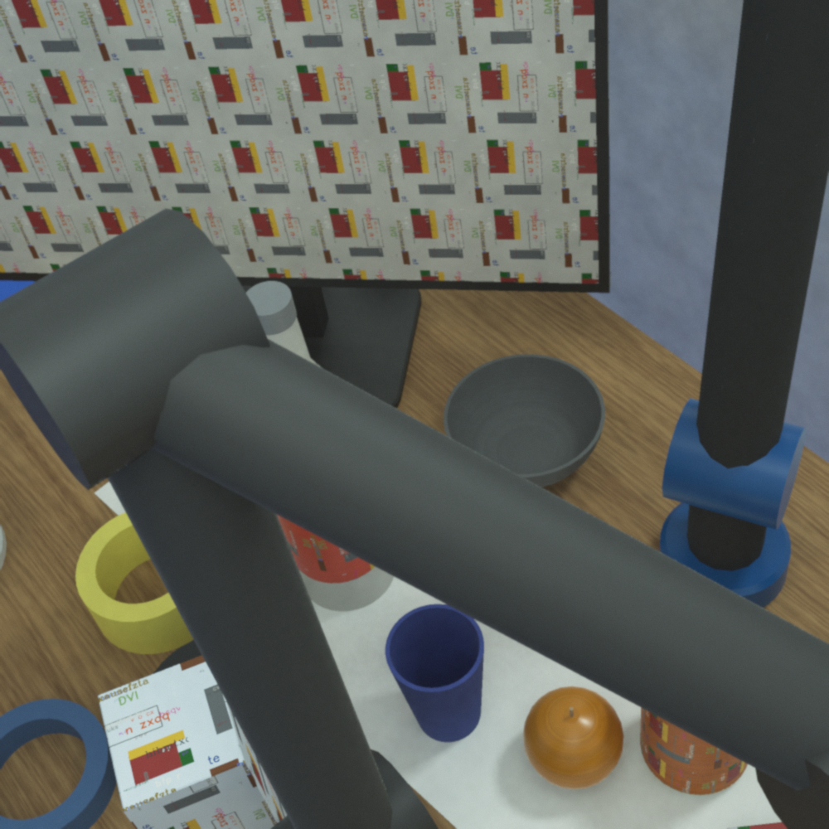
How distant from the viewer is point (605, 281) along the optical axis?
3.351 feet

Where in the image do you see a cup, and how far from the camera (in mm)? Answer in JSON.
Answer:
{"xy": [438, 661], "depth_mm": 885}

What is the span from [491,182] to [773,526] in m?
0.337

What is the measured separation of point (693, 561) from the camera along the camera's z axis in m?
0.911

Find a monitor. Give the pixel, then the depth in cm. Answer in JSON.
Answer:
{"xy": [317, 149], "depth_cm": 96.2}

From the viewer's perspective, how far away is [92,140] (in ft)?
3.250

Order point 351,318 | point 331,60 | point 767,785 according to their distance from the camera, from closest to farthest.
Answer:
point 767,785
point 331,60
point 351,318

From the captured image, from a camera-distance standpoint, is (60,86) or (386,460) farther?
(60,86)

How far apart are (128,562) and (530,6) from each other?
1.730ft

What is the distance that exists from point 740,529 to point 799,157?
0.302m

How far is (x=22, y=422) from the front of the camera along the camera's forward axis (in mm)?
1136

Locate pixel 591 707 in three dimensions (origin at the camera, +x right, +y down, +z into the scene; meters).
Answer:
(0.116, 0.193, 0.819)

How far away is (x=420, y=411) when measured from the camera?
1084 millimetres

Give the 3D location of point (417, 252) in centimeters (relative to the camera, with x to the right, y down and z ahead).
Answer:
(0.2, -13.4, 102.9)

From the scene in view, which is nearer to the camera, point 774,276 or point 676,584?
point 676,584

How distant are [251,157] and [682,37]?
0.548 m

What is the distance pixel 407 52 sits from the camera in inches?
34.70

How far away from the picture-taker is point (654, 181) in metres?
1.470

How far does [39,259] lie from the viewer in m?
1.107
